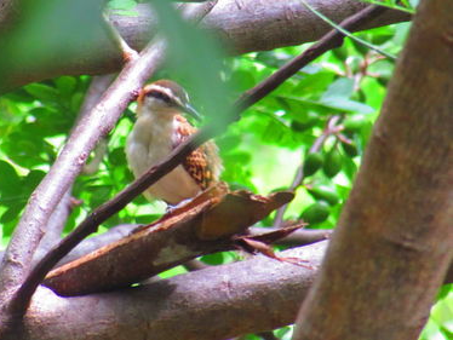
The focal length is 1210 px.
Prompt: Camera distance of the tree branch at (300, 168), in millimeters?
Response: Roughly 1180 mm.

